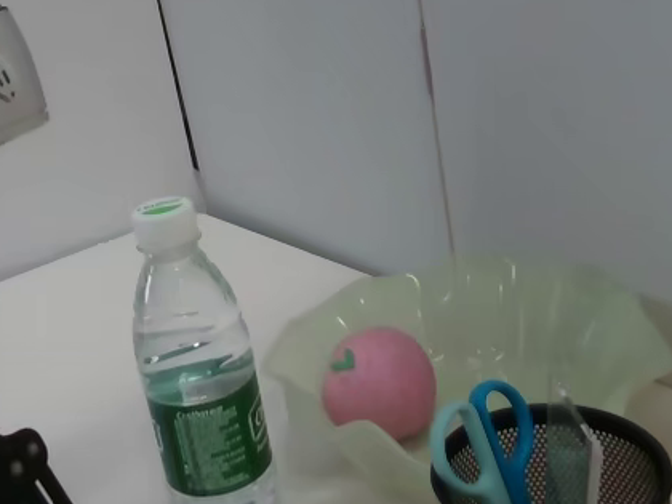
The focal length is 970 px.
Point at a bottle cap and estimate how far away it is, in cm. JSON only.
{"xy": [165, 224], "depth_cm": 46.9}
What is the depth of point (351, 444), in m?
0.494
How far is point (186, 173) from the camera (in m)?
1.025
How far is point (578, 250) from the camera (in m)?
0.589
